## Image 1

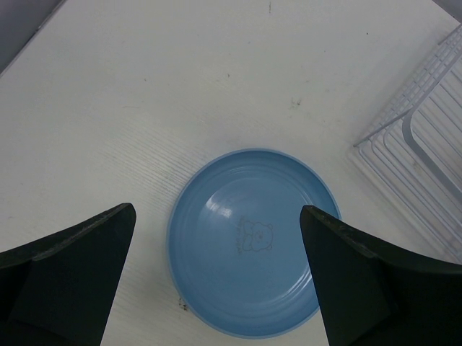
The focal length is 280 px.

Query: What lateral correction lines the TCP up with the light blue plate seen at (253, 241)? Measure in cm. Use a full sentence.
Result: Compared with the fingertips, the light blue plate seen at (253, 241) sits off to the side by 3.3 centimetres right.
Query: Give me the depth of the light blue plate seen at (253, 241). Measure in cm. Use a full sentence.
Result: The light blue plate seen at (253, 241) appears at a camera distance of 31.6 centimetres.
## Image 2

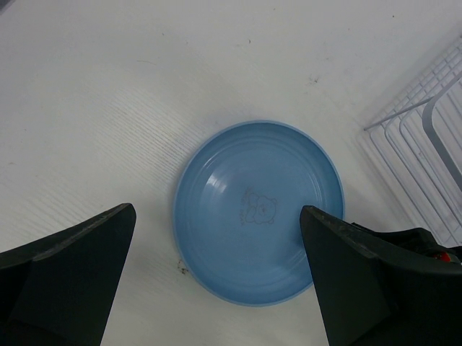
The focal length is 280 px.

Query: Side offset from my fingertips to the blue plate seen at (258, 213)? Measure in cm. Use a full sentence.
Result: To line the gripper up with the blue plate seen at (258, 213), it needs to move 4.0 centimetres right.
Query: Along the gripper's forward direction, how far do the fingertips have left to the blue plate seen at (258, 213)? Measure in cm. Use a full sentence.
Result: Only counting the approach direction, the blue plate seen at (258, 213) is forward of the fingertip plane by 9.0 centimetres.
